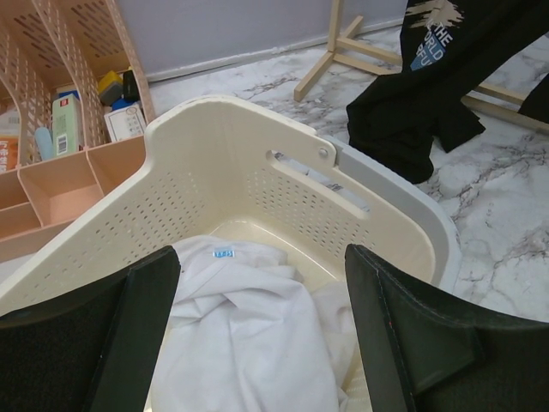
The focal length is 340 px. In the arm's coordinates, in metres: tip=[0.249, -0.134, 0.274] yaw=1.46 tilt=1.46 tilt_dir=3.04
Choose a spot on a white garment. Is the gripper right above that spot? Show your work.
White garment: at (244, 348)
Going straight down, the gripper lands at: (272, 348)
Offset right in the image ≈ -0.026 m
Offset up in the image ≈ 0.002 m
Image right, in the arm's axes = (cos(yaw), sin(yaw)) = (cos(1.46), sin(1.46)) = (0.111, 0.994)
Image up, in the arm's axes = (-sin(yaw), cos(yaw)) = (-0.994, 0.111)
Move = offset right × image right + offset up × image up = -0.026 × (0.111, 0.994) + 0.002 × (-0.994, 0.111) = (-0.005, -0.026) m
Goal = tip + move = (0.249, -0.134) + (-0.005, -0.026) = (0.244, -0.160) m
Length of the move = √((-0.005)² + (-0.026)²) = 0.026 m
Lined up (within 0.02 m)? 0.026 ≥ 0.02, so no
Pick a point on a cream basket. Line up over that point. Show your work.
Cream basket: at (210, 178)
Going straight down, the gripper lands at: (272, 348)
Offset right in the image ≈ -0.068 m
Offset up in the image ≈ 0.170 m
Image right, in the arm's axes = (cos(yaw), sin(yaw)) = (cos(1.46), sin(1.46)) = (0.111, 0.994)
Image up, in the arm's axes = (-sin(yaw), cos(yaw)) = (-0.994, 0.111)
Move = offset right × image right + offset up × image up = -0.068 × (0.111, 0.994) + 0.170 × (-0.994, 0.111) = (-0.177, -0.049) m
Goal = tip + move = (0.249, -0.134) + (-0.177, -0.049) = (0.072, -0.183) m
Length of the move = √((-0.177)² + (-0.049)²) = 0.184 m
Already lined up (within 0.02 m)? 0.184 ≥ 0.02, so no
